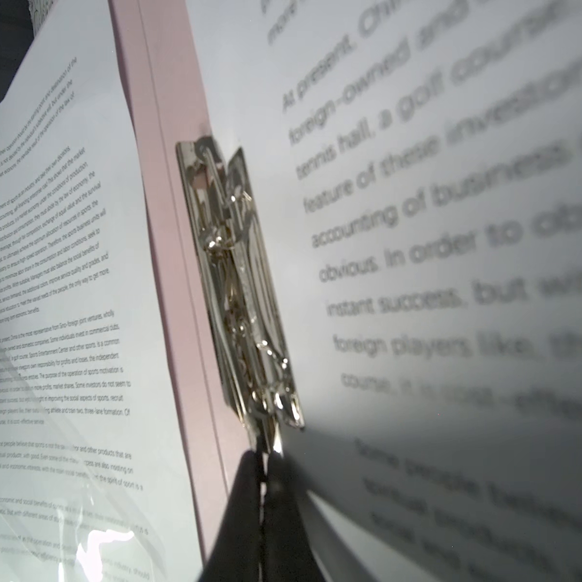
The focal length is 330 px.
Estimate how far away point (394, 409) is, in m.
0.063
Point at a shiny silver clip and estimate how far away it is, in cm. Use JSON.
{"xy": [260, 393], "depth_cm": 9.5}
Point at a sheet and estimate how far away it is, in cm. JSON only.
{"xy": [496, 158], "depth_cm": 4.4}
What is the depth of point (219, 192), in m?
0.097
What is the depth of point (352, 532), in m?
0.076
